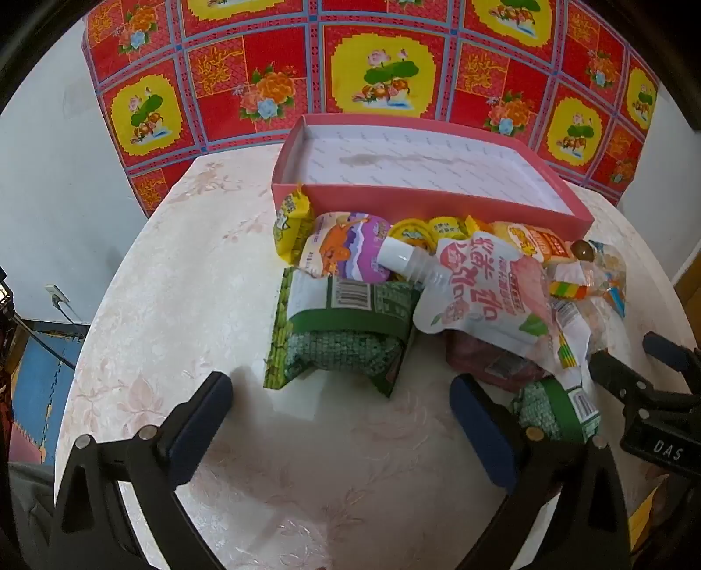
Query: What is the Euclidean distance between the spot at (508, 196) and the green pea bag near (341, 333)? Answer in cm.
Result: 23.3 cm.
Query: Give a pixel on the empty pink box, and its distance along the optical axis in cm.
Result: (419, 199), 15.7 cm
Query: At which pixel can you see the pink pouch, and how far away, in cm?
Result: (477, 299), 10.2 cm
